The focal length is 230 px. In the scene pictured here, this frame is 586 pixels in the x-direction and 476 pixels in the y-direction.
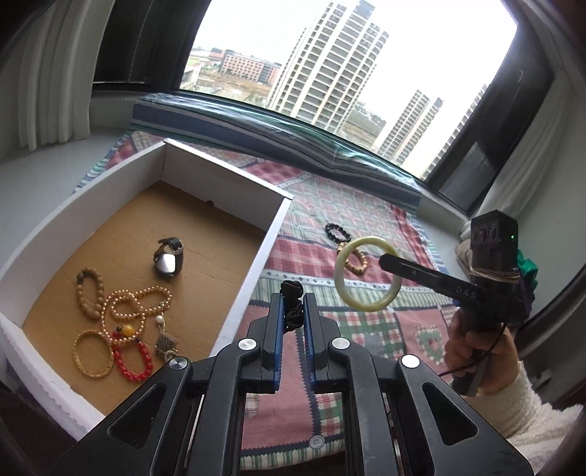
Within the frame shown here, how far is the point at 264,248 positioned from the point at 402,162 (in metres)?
0.97

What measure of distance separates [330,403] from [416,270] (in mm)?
237

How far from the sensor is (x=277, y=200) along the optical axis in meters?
0.43

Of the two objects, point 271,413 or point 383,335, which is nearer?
point 271,413

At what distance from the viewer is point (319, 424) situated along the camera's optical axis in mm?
247

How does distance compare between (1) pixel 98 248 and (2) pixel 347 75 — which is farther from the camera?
(2) pixel 347 75

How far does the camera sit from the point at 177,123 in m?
0.57

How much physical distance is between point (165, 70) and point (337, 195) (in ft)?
2.52

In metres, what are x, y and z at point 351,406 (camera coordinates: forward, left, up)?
(0.046, -0.016, -0.043)

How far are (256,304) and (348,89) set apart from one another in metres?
0.83

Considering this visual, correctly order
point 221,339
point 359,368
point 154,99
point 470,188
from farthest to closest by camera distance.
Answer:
point 470,188 → point 154,99 → point 221,339 → point 359,368

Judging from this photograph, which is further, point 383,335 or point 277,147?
point 277,147

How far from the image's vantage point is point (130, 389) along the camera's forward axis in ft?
0.60

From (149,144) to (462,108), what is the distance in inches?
54.18

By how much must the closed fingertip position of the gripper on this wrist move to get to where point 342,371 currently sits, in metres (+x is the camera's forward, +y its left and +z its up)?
(-0.066, -0.017, -0.008)

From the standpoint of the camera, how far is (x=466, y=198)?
1212 mm

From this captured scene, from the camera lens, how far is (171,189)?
44.7 centimetres

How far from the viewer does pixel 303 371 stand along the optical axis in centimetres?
31.1

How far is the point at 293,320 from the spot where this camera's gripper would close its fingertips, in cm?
1.3

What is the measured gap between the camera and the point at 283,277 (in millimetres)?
422

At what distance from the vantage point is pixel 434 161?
0.99 m

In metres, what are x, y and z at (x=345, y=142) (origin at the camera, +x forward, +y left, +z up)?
(0.839, -0.221, 0.409)

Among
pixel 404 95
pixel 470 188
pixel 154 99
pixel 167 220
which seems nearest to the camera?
pixel 167 220

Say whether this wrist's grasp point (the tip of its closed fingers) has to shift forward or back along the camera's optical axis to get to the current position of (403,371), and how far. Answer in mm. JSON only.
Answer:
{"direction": "back", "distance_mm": 75}

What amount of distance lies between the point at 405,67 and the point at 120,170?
1036mm

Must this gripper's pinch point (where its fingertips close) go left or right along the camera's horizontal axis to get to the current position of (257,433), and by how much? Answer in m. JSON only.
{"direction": "left", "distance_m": 0.044}

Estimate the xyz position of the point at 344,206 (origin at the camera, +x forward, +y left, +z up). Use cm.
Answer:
(72.0, -17.3, 11.9)
